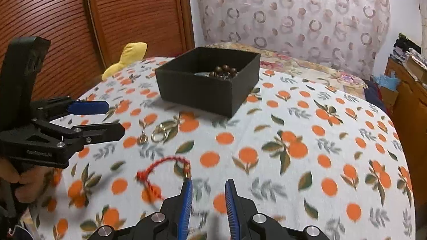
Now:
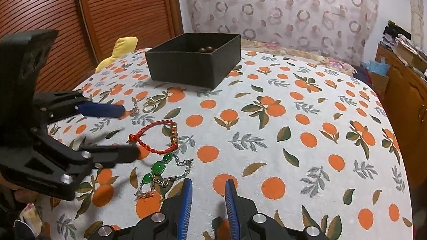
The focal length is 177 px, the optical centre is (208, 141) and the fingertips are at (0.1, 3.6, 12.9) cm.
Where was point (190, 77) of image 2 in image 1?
[205, 102]
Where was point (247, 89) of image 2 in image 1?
[266, 120]
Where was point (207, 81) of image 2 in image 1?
[224, 108]
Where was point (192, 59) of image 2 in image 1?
[208, 83]
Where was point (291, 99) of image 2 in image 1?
[313, 135]
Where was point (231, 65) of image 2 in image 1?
[249, 87]
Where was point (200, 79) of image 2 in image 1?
[216, 106]
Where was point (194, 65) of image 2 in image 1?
[210, 89]
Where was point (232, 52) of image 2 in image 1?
[252, 74]
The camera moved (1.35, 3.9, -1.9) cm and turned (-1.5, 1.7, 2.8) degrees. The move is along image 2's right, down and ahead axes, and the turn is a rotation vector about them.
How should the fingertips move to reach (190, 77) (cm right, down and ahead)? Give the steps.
Same point in image 1: (205, 102)
Lens distortion: too large to triangulate
Depth ~ 25.8 cm
Right of the camera ~ -2.7 cm
Down from the camera ~ -9.8 cm
From the fingertips = (right, down, depth) - fingertips = (-2.7, -9.8, 25.8) - (0.1, 3.6, 12.9) = (-2.8, -13.4, 12.9) cm
Between the fingers? no
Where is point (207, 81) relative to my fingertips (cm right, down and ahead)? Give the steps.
Same point in image 1: (224, 108)
Lens distortion: too large to triangulate
Depth ~ 24.9 cm
Right of the camera ~ -0.1 cm
Down from the camera ~ -8.8 cm
From the fingertips = (right, down, depth) - fingertips = (-0.1, -8.8, 24.9) - (0.1, 3.6, 12.9) = (-0.2, -12.4, 12.0) cm
Between the fingers? no
